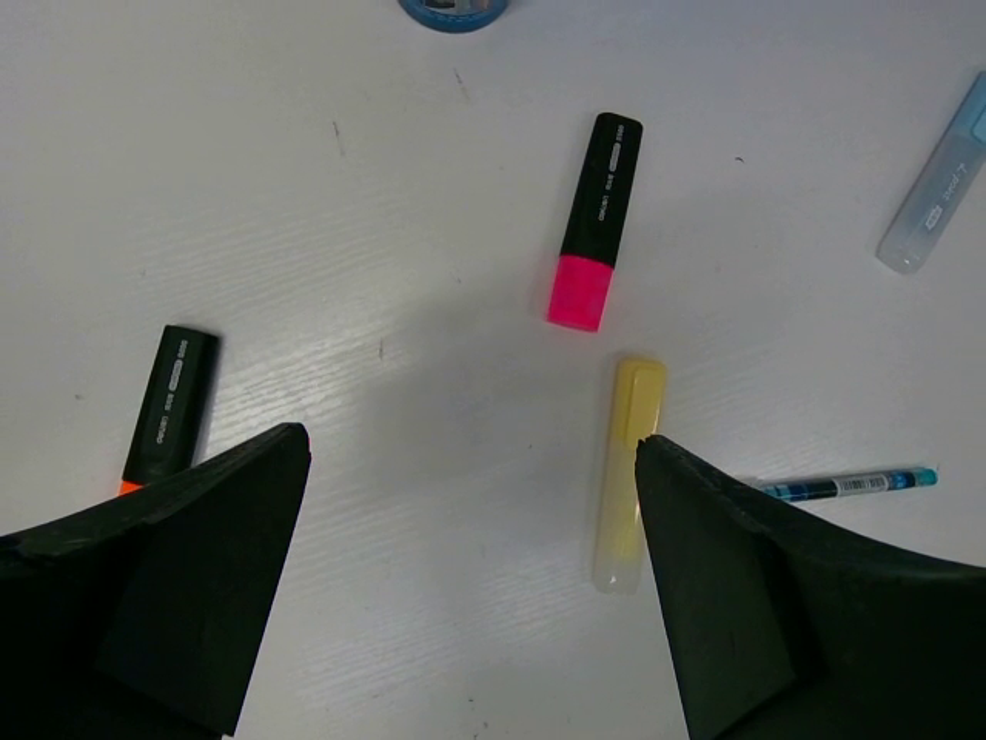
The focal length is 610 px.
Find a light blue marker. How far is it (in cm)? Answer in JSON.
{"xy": [946, 178], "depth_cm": 31.1}
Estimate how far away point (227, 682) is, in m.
0.108
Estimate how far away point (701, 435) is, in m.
0.313
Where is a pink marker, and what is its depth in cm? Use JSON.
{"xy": [596, 219], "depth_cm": 28.8}
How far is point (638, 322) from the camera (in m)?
0.306
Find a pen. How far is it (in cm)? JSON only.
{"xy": [817, 489], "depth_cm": 31.6}
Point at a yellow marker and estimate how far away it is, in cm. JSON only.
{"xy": [641, 378], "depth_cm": 29.5}
